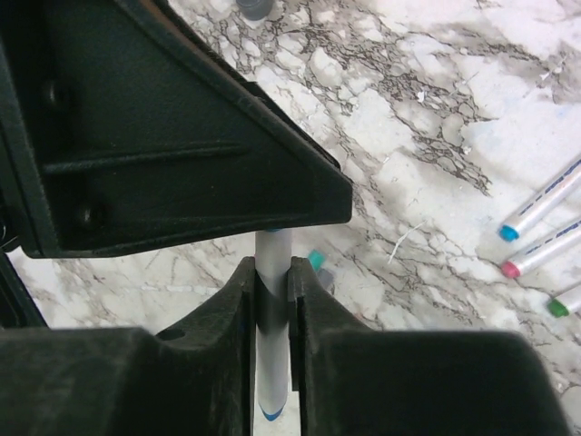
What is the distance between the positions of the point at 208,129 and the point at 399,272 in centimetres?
21.5

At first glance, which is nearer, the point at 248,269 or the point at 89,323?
the point at 248,269

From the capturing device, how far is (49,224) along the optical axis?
83 millimetres

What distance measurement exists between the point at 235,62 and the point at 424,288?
10.12 inches

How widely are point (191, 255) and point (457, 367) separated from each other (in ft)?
1.010

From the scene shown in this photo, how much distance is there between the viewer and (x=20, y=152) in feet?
0.249

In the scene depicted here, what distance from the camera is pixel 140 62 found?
85 mm

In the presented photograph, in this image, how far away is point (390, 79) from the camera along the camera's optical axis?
0.290 m

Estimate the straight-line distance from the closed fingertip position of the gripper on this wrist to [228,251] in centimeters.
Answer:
17.0

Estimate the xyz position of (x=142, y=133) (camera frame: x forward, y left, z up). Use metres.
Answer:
(0.091, 0.038, 0.022)

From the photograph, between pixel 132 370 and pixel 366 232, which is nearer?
pixel 132 370

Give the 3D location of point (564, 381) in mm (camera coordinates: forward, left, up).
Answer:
(235, -181, -107)

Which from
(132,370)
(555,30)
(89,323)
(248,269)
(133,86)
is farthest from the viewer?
(89,323)

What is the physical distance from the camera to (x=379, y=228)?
279mm

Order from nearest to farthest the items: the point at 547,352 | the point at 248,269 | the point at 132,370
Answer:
the point at 132,370 → the point at 248,269 → the point at 547,352

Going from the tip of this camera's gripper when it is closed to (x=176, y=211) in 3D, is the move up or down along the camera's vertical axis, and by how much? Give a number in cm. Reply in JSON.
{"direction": "up", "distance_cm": 2.1}

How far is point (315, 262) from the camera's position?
0.283 m

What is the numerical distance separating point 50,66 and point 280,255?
0.274 feet

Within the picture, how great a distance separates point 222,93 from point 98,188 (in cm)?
4.2

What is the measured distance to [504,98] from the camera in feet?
0.868

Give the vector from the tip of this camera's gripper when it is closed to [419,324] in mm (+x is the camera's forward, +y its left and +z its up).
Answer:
(114, -101, -59)

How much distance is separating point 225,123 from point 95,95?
0.104 ft

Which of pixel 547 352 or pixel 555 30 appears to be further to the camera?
pixel 555 30

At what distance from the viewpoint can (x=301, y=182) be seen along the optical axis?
0.336 feet

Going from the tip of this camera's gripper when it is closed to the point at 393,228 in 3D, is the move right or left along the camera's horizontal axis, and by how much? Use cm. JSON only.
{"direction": "right", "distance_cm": 8.5}

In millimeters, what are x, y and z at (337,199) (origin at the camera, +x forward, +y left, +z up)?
(106, -13, 6)

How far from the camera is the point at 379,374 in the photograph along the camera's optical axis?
0.032 meters
